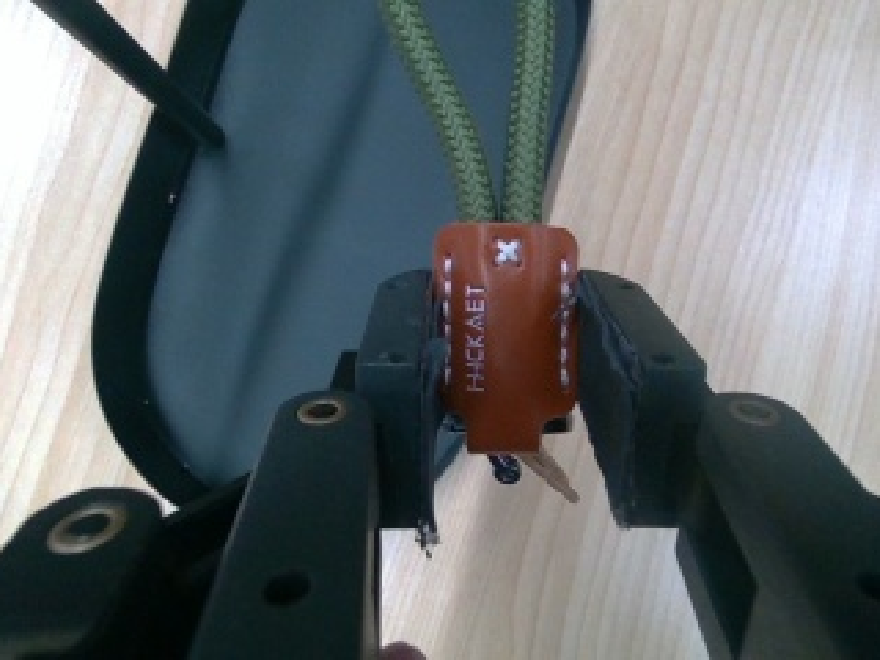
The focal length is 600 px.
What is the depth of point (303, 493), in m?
0.062
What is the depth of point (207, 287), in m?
0.254
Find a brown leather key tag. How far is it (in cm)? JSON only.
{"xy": [504, 265], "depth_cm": 9.6}
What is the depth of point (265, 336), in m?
0.253
